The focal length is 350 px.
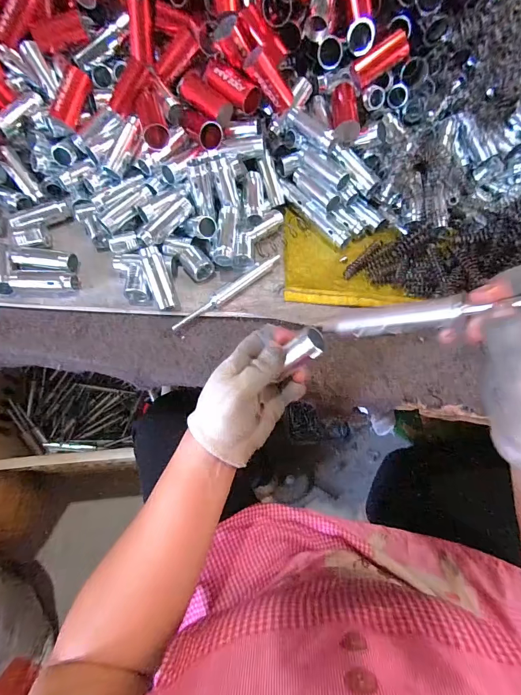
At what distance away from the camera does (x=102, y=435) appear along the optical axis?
0.769 metres

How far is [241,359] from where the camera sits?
1.001 feet

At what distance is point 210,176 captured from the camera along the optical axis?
1.301ft

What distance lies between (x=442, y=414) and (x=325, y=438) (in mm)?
563

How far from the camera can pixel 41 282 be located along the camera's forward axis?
397 millimetres

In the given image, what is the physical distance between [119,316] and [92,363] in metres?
0.062

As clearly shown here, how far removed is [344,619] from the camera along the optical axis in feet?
0.779

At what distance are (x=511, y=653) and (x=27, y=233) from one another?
58.2 centimetres

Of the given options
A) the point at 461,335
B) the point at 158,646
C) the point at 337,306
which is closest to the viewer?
the point at 461,335

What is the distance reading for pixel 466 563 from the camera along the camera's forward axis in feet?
1.421

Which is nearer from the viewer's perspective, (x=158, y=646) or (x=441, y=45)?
(x=158, y=646)

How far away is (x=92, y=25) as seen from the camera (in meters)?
0.445

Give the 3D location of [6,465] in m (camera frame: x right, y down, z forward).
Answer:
(-0.437, 0.203, 0.593)

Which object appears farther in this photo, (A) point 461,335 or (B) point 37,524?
(B) point 37,524

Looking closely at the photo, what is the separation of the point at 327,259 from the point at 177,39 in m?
0.321

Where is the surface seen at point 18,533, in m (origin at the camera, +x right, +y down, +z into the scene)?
(-0.535, 0.411, 0.762)

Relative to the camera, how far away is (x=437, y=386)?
37.6 cm

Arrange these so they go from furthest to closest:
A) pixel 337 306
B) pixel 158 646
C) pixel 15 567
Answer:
1. pixel 15 567
2. pixel 337 306
3. pixel 158 646

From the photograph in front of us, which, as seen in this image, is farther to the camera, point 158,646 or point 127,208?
point 127,208

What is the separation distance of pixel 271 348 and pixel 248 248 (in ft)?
0.583

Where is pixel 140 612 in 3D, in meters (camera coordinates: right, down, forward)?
(-0.093, 0.206, 0.268)

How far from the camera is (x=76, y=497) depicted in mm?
856

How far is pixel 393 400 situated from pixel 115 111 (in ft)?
1.553
